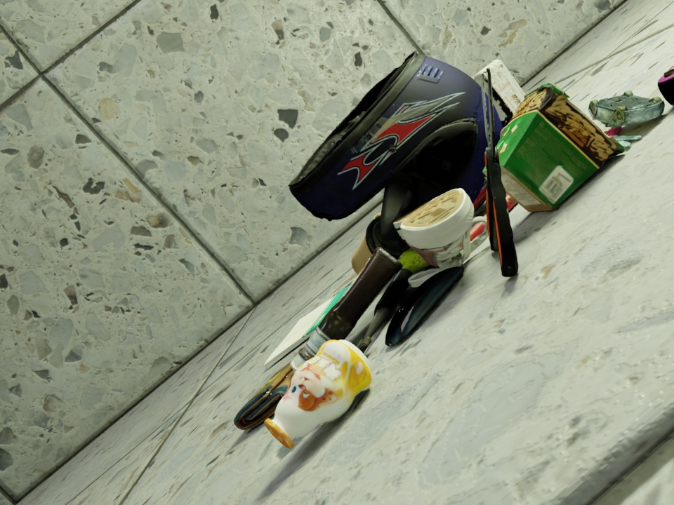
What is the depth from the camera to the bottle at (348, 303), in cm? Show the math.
Edge pixels: (388, 252), (296, 369)
Physical size across the line of sight ≈ 19.5 cm
Size in pixels = √((388 - 296)² + (369 - 252)²) = 149 px
Focal length ≈ 640 px
Distance from the camera = focal length × physical size / size in pixels = 640 × 19.5 / 149 = 83.8 cm
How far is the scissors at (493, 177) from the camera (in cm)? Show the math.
Edge pixels: (483, 73), (512, 276)
Physical size across the line of sight ≈ 21.1 cm
Size in pixels = √((512 - 483)² + (276 - 73)²) = 205 px
Distance from the camera = focal length × physical size / size in pixels = 640 × 21.1 / 205 = 65.9 cm
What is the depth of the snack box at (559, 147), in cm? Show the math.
Edge pixels: (583, 113), (509, 195)
Physical size across the line of sight ≈ 12.8 cm
Size in pixels = √((583 - 509)² + (195 - 113)²) = 110 px
Distance from the camera = focal length × physical size / size in pixels = 640 × 12.8 / 110 = 74.5 cm
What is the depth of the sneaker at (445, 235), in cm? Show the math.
Edge pixels: (411, 248), (472, 202)
Physical size across the line of sight ≈ 9.5 cm
Size in pixels = √((472 - 411)² + (248 - 202)²) = 76 px
Distance from the camera = focal length × physical size / size in pixels = 640 × 9.5 / 76 = 80.0 cm
